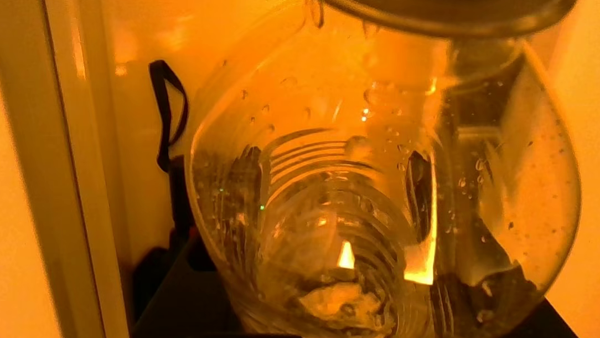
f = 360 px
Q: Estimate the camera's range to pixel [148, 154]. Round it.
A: 21cm.
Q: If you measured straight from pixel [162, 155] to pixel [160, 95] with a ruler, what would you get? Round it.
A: 4cm.
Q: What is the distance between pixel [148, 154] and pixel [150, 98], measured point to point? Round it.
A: 3cm.
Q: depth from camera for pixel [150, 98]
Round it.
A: 20cm.
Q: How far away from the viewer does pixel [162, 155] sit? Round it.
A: 21cm.
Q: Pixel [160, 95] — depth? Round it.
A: 20cm.
